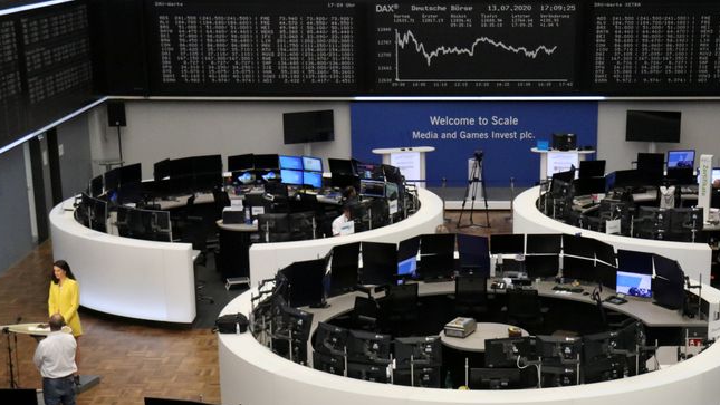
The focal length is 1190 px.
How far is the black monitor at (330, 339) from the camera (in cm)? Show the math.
Edges: (312, 338), (347, 338)
Physical span: about 29.5 cm
Span in the image = 347 - 312 = 35 px
Distance from the camera = focal length * physical span / span in the image = 1190 * 29.5 / 35 = 1003.0 cm
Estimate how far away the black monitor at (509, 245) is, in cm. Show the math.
Edges: (489, 244), (524, 244)
Physical span: about 38.3 cm
Span in the image = 524 - 489 = 35 px
Distance from the camera = focal length * physical span / span in the image = 1190 * 38.3 / 35 = 1302.2 cm
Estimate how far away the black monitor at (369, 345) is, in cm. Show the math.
Edges: (346, 349), (391, 349)
Physical span: about 37.4 cm
Span in the image = 391 - 346 = 45 px
Distance from the camera = focal length * physical span / span in the image = 1190 * 37.4 / 45 = 989.0 cm
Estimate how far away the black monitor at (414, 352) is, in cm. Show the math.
Edges: (393, 353), (441, 350)
Physical span: about 40.4 cm
Span in the image = sqrt((441 - 393)^2 + (353 - 350)^2) = 48 px
Distance from the camera = focal length * physical span / span in the image = 1190 * 40.4 / 48 = 1001.6 cm
